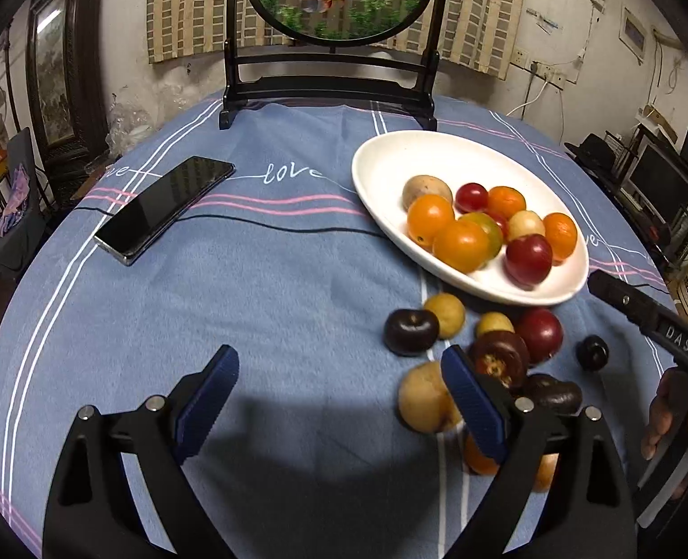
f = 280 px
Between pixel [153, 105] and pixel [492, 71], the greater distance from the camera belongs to pixel [153, 105].
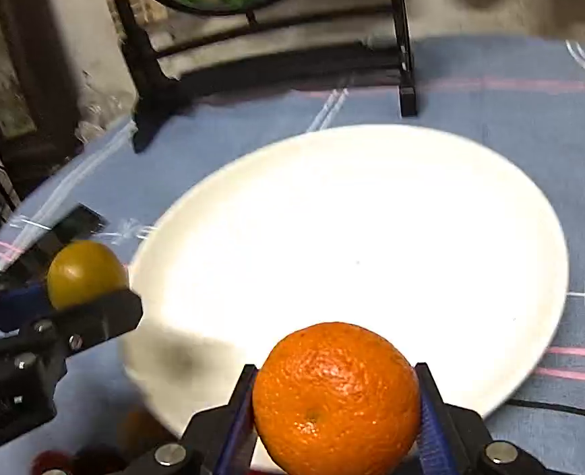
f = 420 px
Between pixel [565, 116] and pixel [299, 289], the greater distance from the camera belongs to pixel [565, 116].
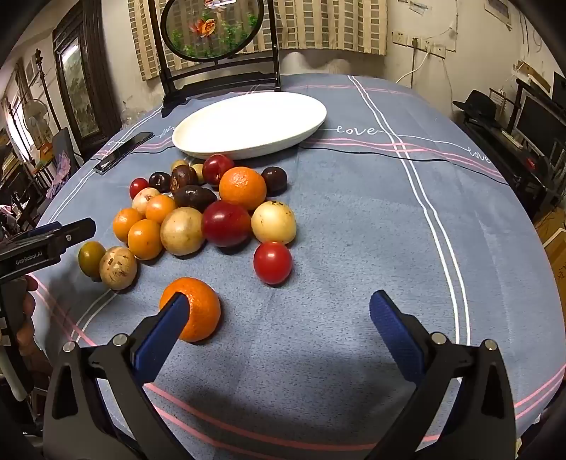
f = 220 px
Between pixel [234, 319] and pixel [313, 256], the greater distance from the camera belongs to pixel [313, 256].
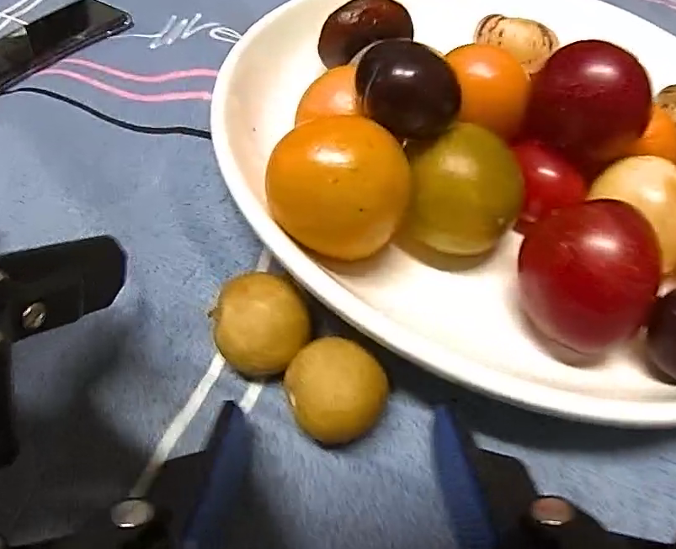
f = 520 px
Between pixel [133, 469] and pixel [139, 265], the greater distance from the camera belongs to pixel [139, 265].
